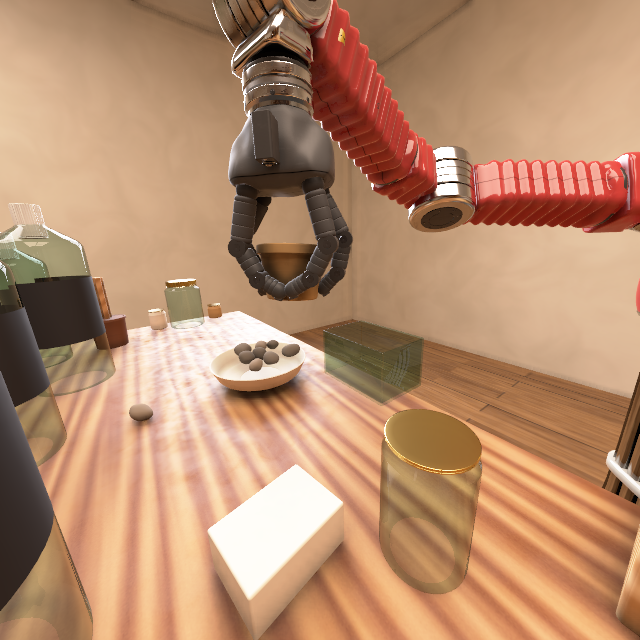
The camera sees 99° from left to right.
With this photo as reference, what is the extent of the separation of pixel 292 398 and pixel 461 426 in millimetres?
433

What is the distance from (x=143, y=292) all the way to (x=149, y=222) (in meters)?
0.648

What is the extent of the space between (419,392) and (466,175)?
77.59 inches

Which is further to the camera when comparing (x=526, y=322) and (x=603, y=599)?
(x=526, y=322)

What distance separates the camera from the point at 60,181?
6.942 ft

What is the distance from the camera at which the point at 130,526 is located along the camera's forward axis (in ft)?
1.212

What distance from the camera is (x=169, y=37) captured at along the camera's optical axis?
232.5cm

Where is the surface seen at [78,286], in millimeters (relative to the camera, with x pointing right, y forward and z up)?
(-628, 708, 87)

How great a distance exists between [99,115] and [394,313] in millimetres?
3422

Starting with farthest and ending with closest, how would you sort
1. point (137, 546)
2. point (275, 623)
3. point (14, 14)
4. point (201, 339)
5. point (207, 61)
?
point (207, 61), point (14, 14), point (201, 339), point (137, 546), point (275, 623)

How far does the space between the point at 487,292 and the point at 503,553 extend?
8.835 feet

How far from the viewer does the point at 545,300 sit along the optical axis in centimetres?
222.8

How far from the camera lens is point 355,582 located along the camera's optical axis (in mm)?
299

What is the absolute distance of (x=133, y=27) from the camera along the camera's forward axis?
86.00 inches

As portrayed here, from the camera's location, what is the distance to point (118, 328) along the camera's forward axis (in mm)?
1061

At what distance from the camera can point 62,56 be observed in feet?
6.553

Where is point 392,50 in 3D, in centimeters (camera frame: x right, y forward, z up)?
(75.3, 282.5, 279.8)

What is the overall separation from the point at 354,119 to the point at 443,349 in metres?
2.991

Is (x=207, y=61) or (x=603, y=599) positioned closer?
(x=603, y=599)

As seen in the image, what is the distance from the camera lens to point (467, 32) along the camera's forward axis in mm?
2322

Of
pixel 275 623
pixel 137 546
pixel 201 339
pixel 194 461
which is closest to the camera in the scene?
pixel 275 623

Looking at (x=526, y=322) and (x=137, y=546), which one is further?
(x=526, y=322)

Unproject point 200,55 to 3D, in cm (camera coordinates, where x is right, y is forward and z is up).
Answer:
(-108.6, 247.4, 240.5)
